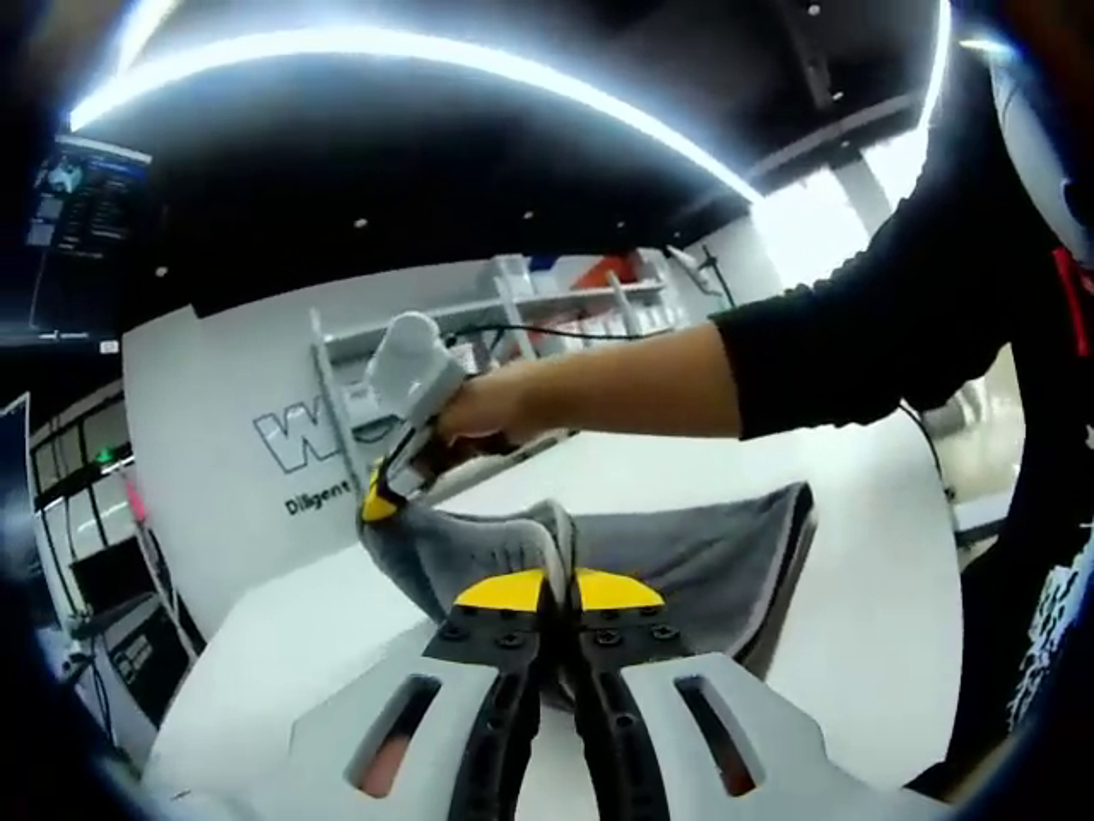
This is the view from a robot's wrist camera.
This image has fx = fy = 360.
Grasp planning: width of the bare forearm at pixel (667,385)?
6.9 cm
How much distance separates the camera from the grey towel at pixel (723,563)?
23.7 cm
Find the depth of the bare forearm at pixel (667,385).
25.7 cm
